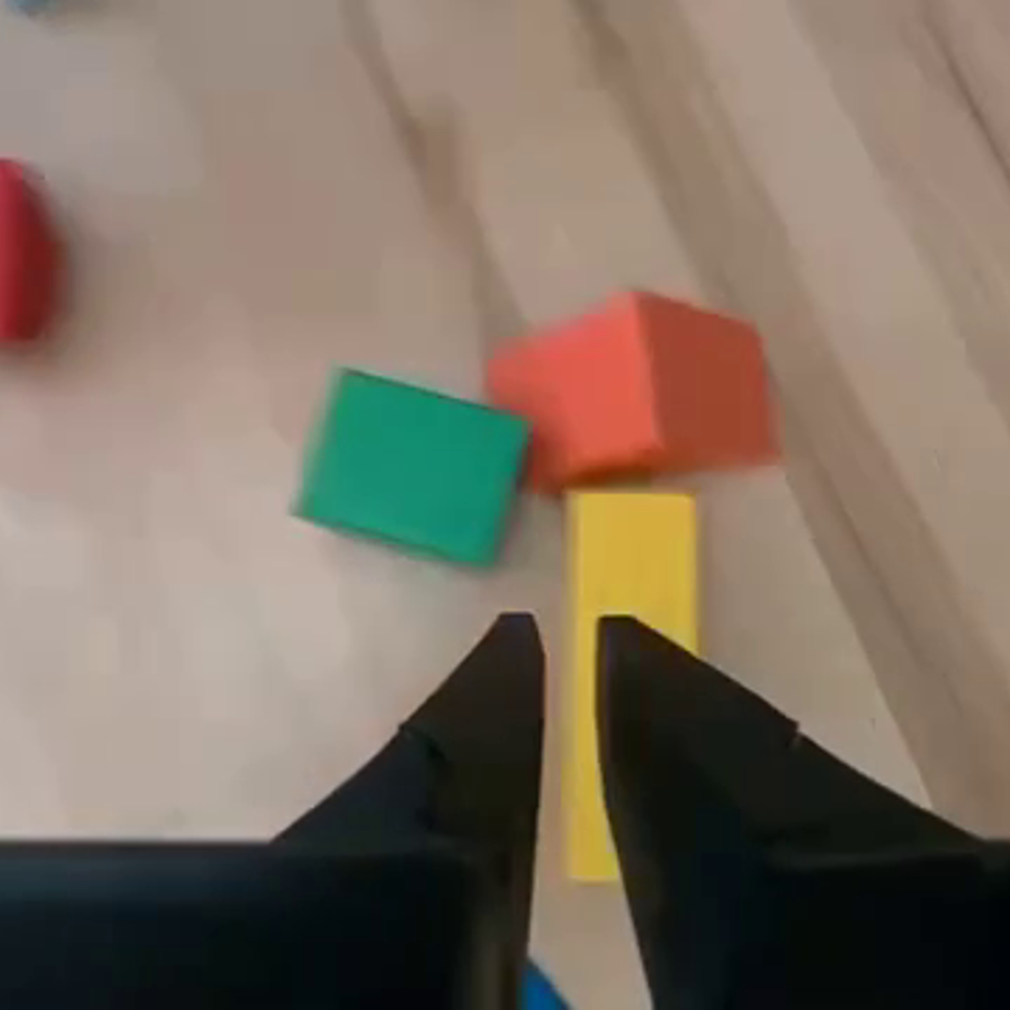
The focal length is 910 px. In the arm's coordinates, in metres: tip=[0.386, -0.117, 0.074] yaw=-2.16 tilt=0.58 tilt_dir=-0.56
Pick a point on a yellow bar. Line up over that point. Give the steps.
Yellow bar: at (635, 559)
Going straight down, the gripper lands at: (538, 693)
Offset right in the picture ≈ 0.018 m
Offset up in the picture ≈ 0.024 m
Picture right, in the arm's axes = (cos(yaw), sin(yaw)) = (cos(-2.16), sin(-2.16)) = (-0.556, -0.831)
Picture up, in the arm's axes = (-sin(yaw), cos(yaw)) = (0.831, -0.556)
Move = offset right × picture right + offset up × picture up = 0.018 × (-0.556, -0.831) + 0.024 × (0.831, -0.556) = (0.010, -0.028) m
Goal = tip + move = (0.386, -0.117) + (0.010, -0.028) = (0.396, -0.145) m
Length of the move = √(0.010² + (-0.028)²) = 0.030 m
Already lined up (within 0.02 m)? 0.030 ≥ 0.02, so no
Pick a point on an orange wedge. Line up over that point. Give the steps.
Orange wedge: at (655, 394)
Going straight down, the gripper lands at: (538, 693)
Offset right in the picture ≈ 0.020 m
Offset up in the picture ≈ 0.052 m
Picture right, in the arm's axes = (cos(yaw), sin(yaw)) = (cos(-2.16), sin(-2.16)) = (-0.556, -0.831)
Picture up, in the arm's axes = (-sin(yaw), cos(yaw)) = (0.831, -0.556)
Move = offset right × picture right + offset up × picture up = 0.020 × (-0.556, -0.831) + 0.052 × (0.831, -0.556) = (0.032, -0.046) m
Goal = tip + move = (0.386, -0.117) + (0.032, -0.046) = (0.418, -0.163) m
Length of the move = √(0.032² + (-0.046)²) = 0.056 m
Already lined up (within 0.02 m)? 0.056 ≥ 0.02, so no
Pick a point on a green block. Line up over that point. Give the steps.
Green block: at (411, 469)
Going straight down, the gripper lands at: (538, 693)
Offset right in the picture ≈ -0.024 m
Offset up in the picture ≈ 0.041 m
Picture right, in the arm's axes = (cos(yaw), sin(yaw)) = (cos(-2.16), sin(-2.16)) = (-0.556, -0.831)
Picture up, in the arm's axes = (-sin(yaw), cos(yaw)) = (0.831, -0.556)
Move = offset right × picture right + offset up × picture up = -0.024 × (-0.556, -0.831) + 0.041 × (0.831, -0.556) = (0.047, -0.003) m
Goal = tip + move = (0.386, -0.117) + (0.047, -0.003) = (0.433, -0.120) m
Length of the move = √(0.047² + (-0.003)²) = 0.047 m
Already lined up (within 0.02 m)? 0.047 ≥ 0.02, so no
